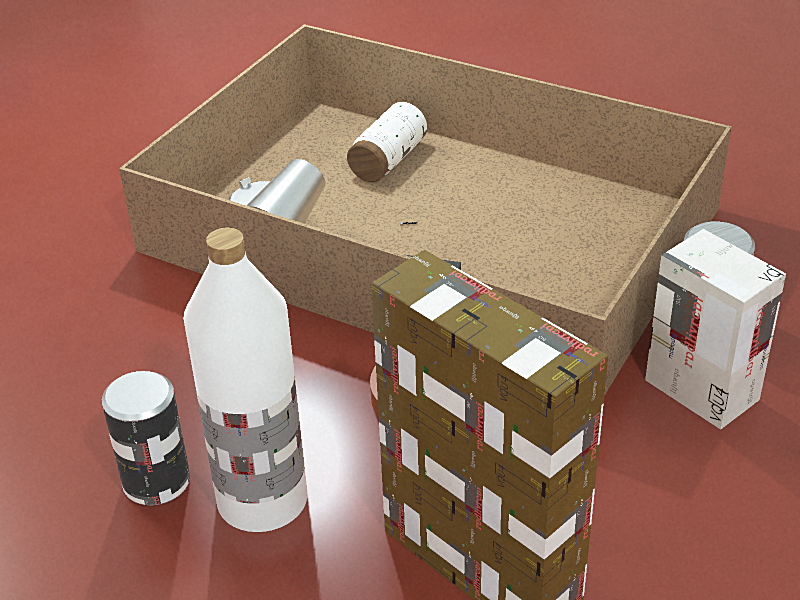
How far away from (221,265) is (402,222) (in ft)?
1.82

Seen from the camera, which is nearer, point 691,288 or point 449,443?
point 449,443

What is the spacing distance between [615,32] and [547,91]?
406 mm

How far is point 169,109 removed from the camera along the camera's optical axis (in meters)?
1.79

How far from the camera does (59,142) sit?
173.4cm

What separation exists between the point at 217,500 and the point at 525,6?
111.7 cm

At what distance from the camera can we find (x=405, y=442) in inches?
42.23

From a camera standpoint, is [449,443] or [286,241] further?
[286,241]

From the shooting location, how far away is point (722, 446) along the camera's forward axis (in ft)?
4.11

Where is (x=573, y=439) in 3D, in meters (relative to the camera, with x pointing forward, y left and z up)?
(0.939, -0.129, -0.104)

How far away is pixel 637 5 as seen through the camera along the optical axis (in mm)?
2004

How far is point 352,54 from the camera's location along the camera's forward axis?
5.605ft

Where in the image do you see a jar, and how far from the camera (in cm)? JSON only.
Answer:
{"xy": [387, 142], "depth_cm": 160.6}

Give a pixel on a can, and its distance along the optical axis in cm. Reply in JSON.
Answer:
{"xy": [146, 437], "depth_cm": 115.3}

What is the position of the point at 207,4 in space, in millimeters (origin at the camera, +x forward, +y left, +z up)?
(2050, 314, 481)

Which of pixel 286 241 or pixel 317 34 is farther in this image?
pixel 317 34

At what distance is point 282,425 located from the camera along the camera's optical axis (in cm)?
111.7

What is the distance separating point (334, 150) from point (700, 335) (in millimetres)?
643

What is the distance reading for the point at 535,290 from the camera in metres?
1.45
